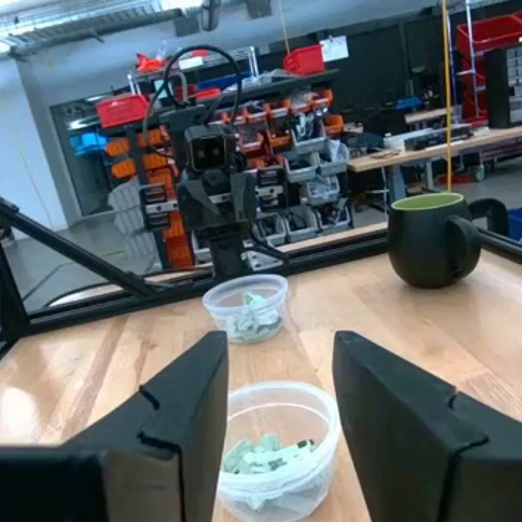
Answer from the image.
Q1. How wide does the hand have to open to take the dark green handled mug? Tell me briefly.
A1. Somewhere near 104 mm.

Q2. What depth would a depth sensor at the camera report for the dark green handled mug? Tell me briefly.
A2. Its depth is about 561 mm.

